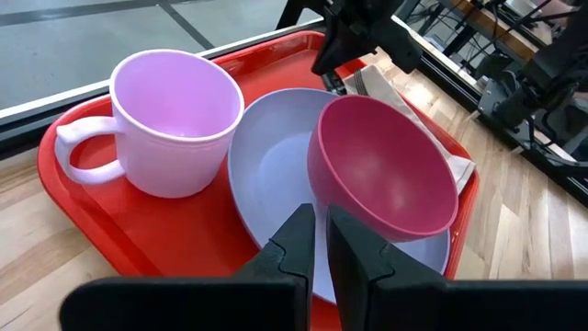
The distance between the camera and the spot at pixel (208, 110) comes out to 0.250 m.
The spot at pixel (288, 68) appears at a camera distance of 0.435 m.
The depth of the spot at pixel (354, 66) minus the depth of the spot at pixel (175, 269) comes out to 0.266 m.
